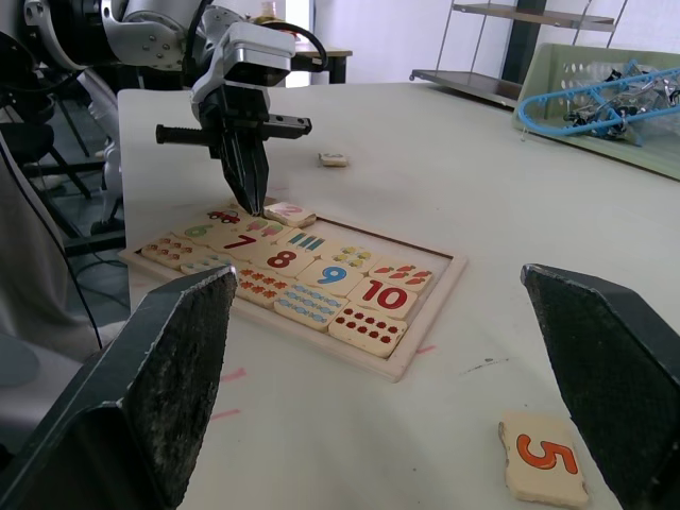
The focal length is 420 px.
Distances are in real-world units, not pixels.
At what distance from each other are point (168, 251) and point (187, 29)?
0.196 meters

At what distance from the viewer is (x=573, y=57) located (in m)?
0.586

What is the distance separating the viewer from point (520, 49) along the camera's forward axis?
963 mm

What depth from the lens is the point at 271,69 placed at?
295mm

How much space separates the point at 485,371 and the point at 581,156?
1.326 ft

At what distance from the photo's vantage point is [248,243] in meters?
0.289

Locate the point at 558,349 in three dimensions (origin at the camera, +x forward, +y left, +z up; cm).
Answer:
(8.8, -4.7, -2.0)

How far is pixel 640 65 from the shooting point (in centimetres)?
59.1

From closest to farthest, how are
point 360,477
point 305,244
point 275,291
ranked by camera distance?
point 360,477, point 275,291, point 305,244

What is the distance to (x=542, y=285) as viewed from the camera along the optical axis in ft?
0.310

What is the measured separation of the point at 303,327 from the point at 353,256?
2.90 inches

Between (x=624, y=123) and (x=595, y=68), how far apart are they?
14.4cm

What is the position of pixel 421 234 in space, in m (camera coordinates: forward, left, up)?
(0.318, -0.063, 0.015)

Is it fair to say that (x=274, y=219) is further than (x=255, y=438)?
Yes

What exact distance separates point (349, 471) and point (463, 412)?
5.8cm

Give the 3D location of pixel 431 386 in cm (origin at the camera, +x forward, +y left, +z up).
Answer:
(19.4, -4.4, -6.2)

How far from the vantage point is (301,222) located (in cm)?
31.6

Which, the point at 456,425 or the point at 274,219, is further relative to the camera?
the point at 274,219

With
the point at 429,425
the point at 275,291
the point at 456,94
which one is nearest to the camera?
the point at 429,425

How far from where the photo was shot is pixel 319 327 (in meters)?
0.220

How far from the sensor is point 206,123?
33.3cm

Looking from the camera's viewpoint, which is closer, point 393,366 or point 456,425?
point 456,425

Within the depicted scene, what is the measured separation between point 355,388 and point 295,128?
0.248m
